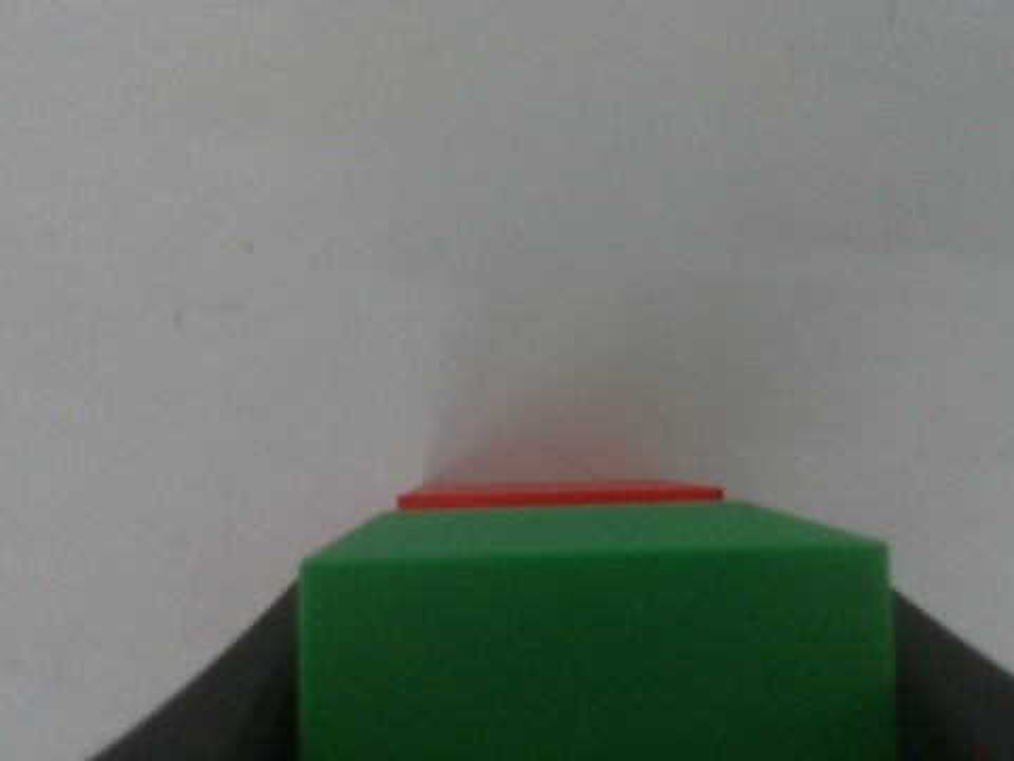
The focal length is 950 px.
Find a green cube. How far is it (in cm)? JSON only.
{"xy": [630, 630], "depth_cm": 9.1}
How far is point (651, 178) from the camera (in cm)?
19.8
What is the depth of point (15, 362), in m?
0.185
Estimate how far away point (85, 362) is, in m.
0.186
